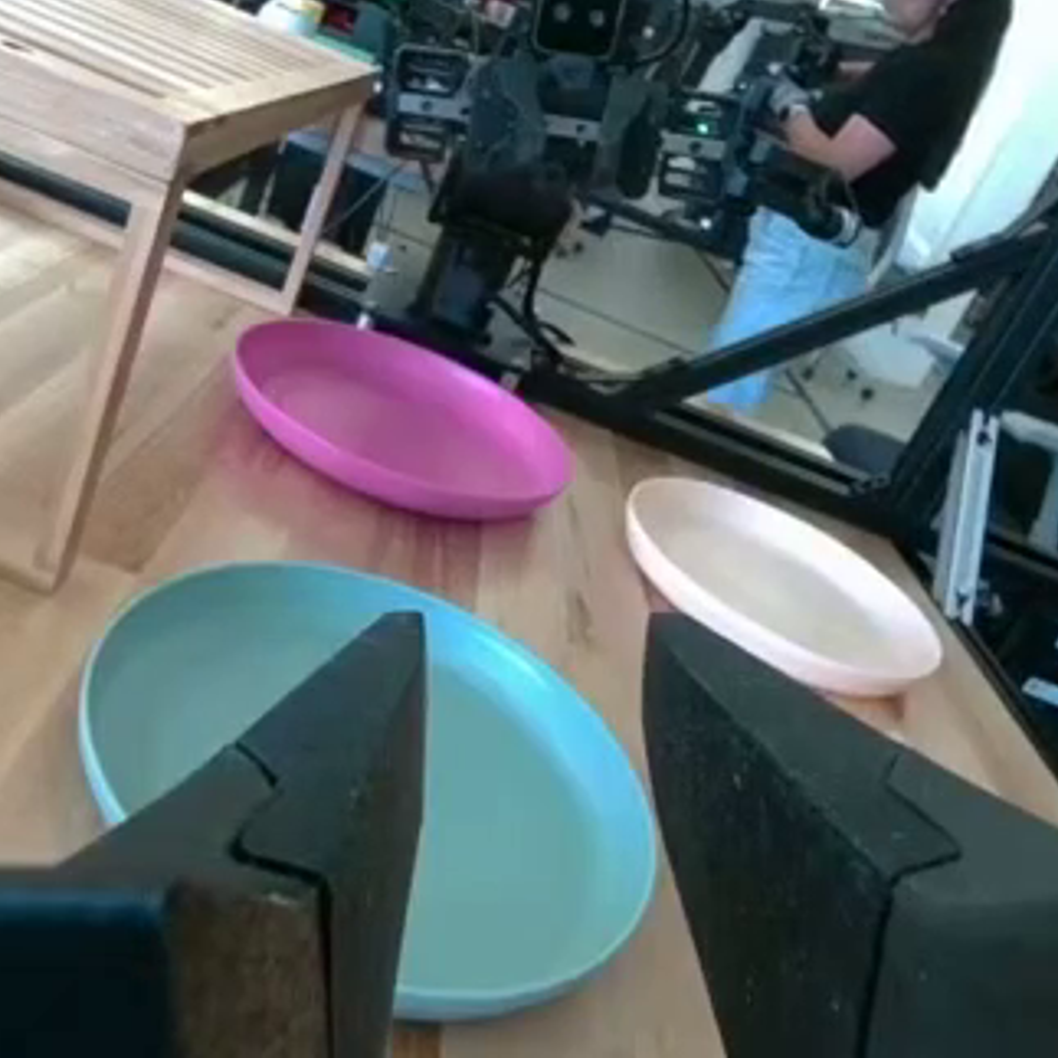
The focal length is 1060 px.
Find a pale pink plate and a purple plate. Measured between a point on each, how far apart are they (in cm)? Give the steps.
Pale pink plate: at (748, 568), depth ≈ 62.5 cm
Purple plate: at (384, 414), depth ≈ 62.3 cm
Offset across the image ≈ 23.2 cm
Depth offset = 62.5 - 62.3 = 0.2 cm
Distance = √(offset across the image² + depth offset²) = √(23.2² + 0.2²) = 23.2 cm
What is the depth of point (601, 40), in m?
0.555
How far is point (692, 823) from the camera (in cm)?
9.0
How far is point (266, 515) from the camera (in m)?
0.475
